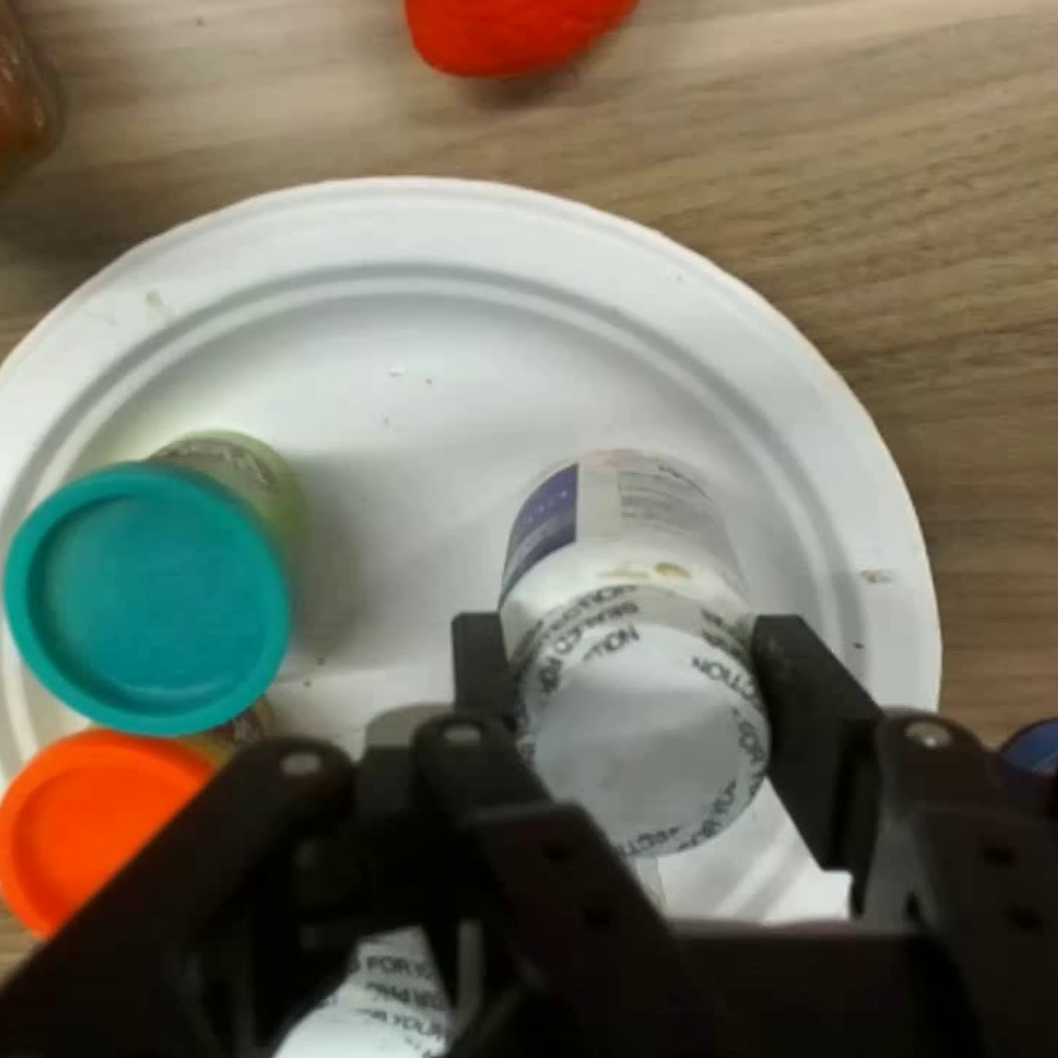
farther from camera: the white plate @ x=404, y=369 or the white bottle @ x=638, y=647?
Answer: The white plate is more distant.
Could a parallel gripper set to 1 inch close around the teal-lidded pot @ x=149, y=595?
Answer: No
Camera distance of the teal-lidded pot @ x=149, y=595? [inches]
Answer: 7.5 inches, roughly.
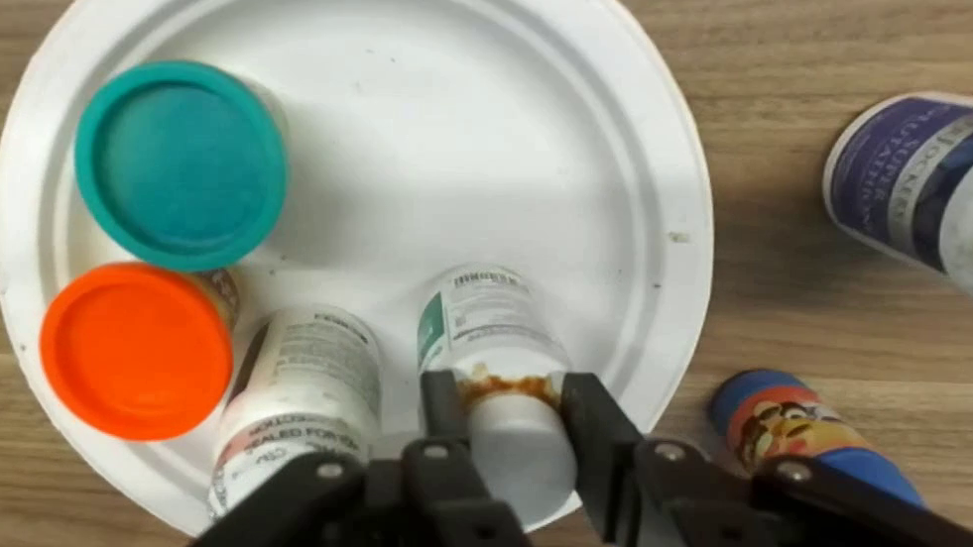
farther from camera: the white plate @ x=435, y=158 or the teal-lidded jar @ x=181, y=164?
Answer: The white plate is more distant.
Could a parallel gripper set to 4 inches close around the orange-lidded jar @ x=138, y=353?
Answer: Yes
Camera distance of the green label @ x=485, y=307? [inches]
Answer: 8.0 inches, roughly.
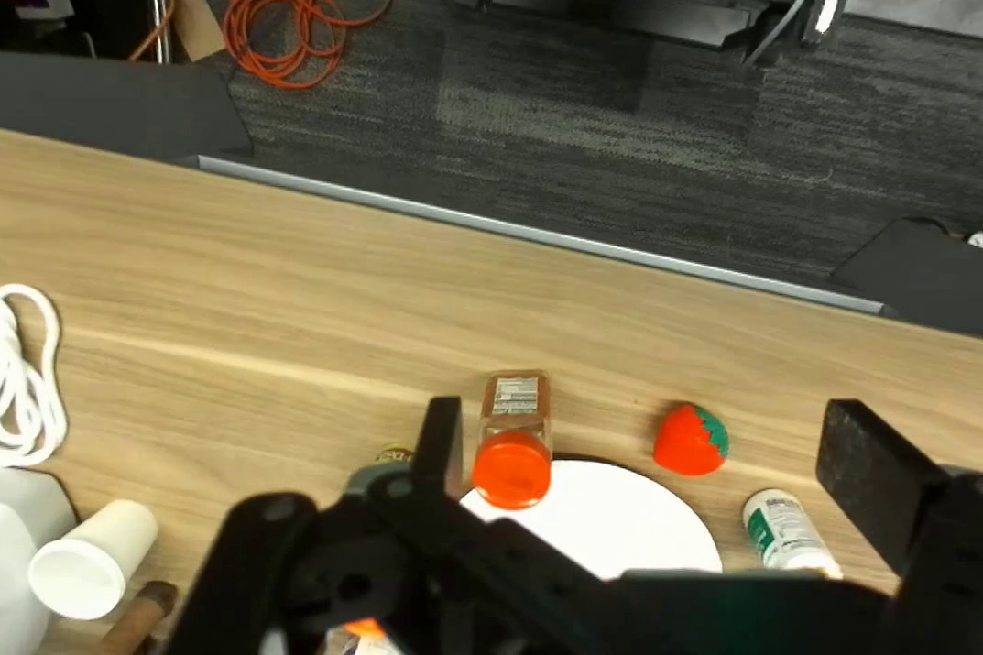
farther from camera: the spice jar @ x=514, y=438 or the strawberry toy @ x=690, y=440?
Answer: The strawberry toy is more distant.
Could a parallel gripper set to 1 inch close around the strawberry toy @ x=690, y=440?
Answer: No
Camera distance of the green-labelled white bottle @ x=787, y=531? [inches]
Answer: 17.0 inches, roughly.
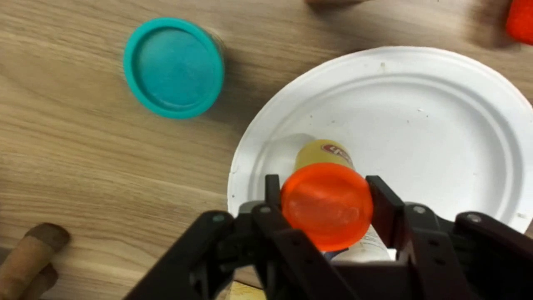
farther from camera: the teal-lidded tub @ x=174, y=69 or the white plate @ x=424, y=138?
Answer: The white plate is more distant.
Could a parallel gripper set to 3 inches close around the teal-lidded tub @ x=174, y=69?
Answer: Yes
